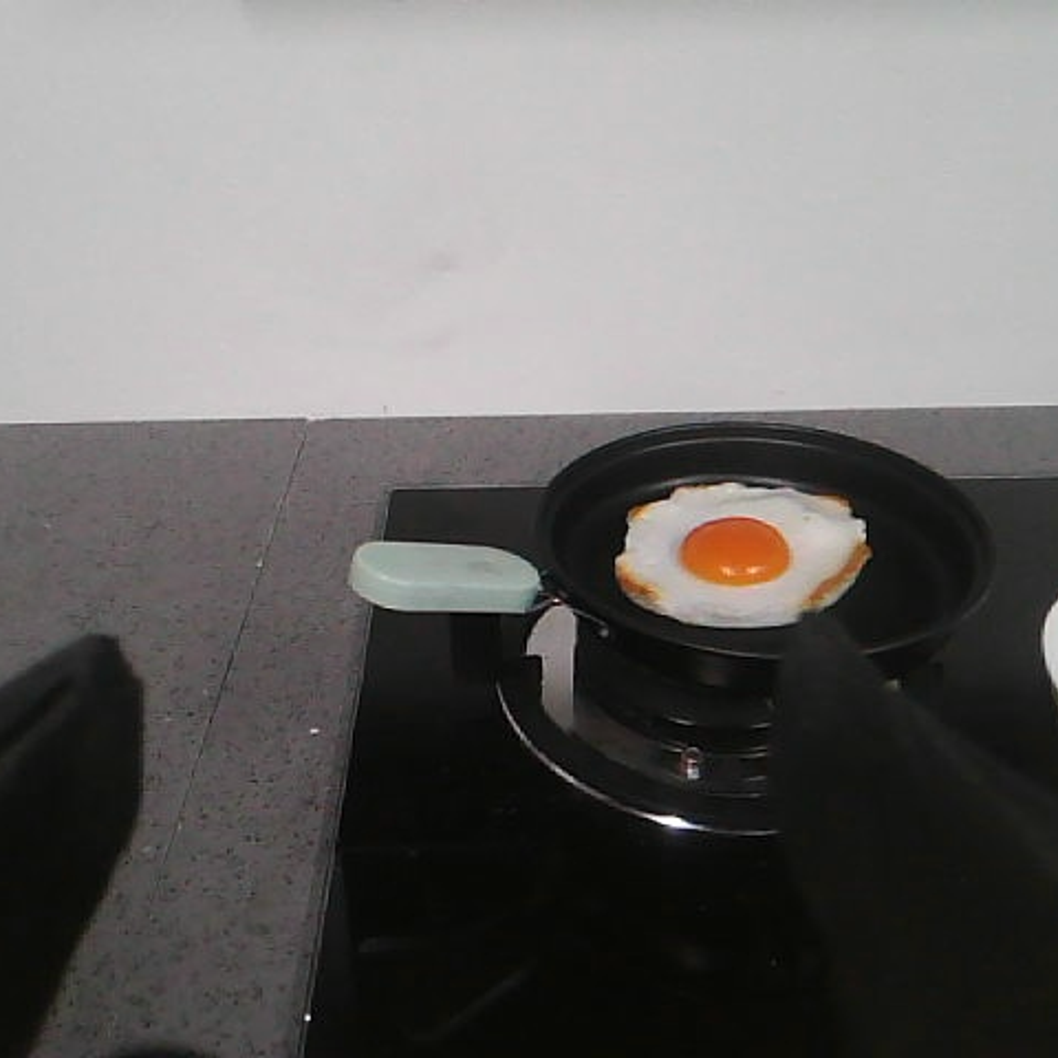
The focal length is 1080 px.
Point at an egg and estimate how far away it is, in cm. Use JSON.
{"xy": [717, 556], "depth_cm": 40.8}
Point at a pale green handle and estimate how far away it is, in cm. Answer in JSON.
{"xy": [428, 578], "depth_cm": 27.4}
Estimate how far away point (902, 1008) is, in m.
0.09
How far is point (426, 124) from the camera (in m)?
0.61
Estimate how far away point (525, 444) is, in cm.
66.6
